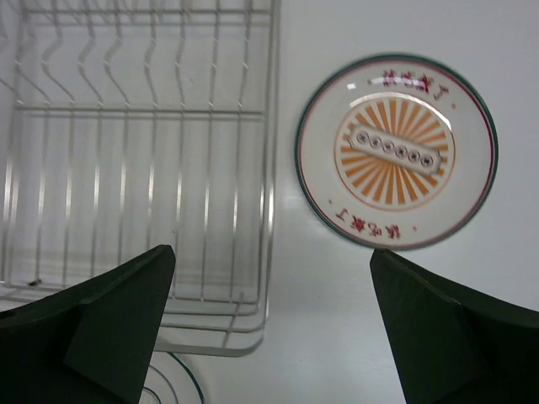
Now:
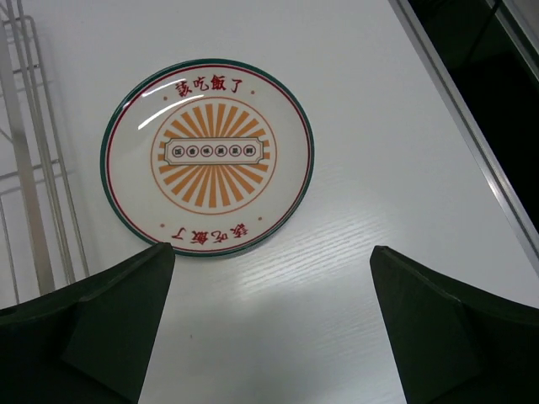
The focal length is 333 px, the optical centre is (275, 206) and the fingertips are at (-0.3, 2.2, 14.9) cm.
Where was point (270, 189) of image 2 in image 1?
[433, 204]
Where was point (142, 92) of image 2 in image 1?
[352, 70]
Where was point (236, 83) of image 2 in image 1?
[441, 90]
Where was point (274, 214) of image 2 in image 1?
[430, 229]
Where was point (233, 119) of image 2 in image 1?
[423, 125]
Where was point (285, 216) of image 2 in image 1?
[440, 237]
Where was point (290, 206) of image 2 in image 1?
[447, 229]
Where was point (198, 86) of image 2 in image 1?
[404, 81]
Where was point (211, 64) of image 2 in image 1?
[427, 64]
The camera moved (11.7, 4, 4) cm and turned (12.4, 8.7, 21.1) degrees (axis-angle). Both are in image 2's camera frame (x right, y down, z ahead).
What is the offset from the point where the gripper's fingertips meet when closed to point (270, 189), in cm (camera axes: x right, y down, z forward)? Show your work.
Same point in image 1: (433, 204)
Lens distortion: small
Without the rotation = (433, 204) rotated by (-12.4, -8.7, -21.1) degrees = (378, 228)
Parallax in x = 378 - 270 = 108 px
Pixels from centre = 378 - 275 = 103 px
Depth = (focal length * move right - pixels from centre * move ahead) / parallax = (333 * 11.7 - 103 * 4) / 108 = (3896.1 - 412) / 108 = 3484.1 / 108 = 32.3 cm
Right of the camera = (x - centre x) * depth / focal length = (270 - 275) * 32.3 / 333 = -0.5 cm
Down from the camera = (y - centre y) * depth / focal length = (189 - 206) * 32.3 / 333 = -1.6 cm
Offset = (right, down, depth) - fingertips = (-0.5, -1.6, 32.3) - (-0.3, 2.2, 14.9) = (-0.2, -3.8, 17.4) cm
Between the fingers? no
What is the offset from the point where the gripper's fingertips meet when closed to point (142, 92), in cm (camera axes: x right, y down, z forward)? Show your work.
Same point in image 1: (352, 70)
Lens distortion: small
Without the rotation = (352, 70) rotated by (-12.4, -8.7, -21.1) degrees = (261, 140)
Parallax in x = 261 - 142 = 119 px
Pixels from centre = 261 - 275 = -14 px
Depth = (focal length * move right - pixels from centre * move ahead) / parallax = (333 * 11.7 - (-14) * 4) / 119 = (3896.1 - (-56)) / 119 = 3952.1 / 119 = 33.2 cm
Right of the camera = (x - centre x) * depth / focal length = (142 - 275) * 33.2 / 333 = -13.3 cm
Down from the camera = (y - centre y) * depth / focal length = (92 - 206) * 33.2 / 333 = -11.4 cm
Offset = (right, down, depth) - fingertips = (-13.3, -11.4, 33.2) - (-0.3, 2.2, 14.9) = (-13.0, -13.6, 18.3) cm
Between the fingers? no
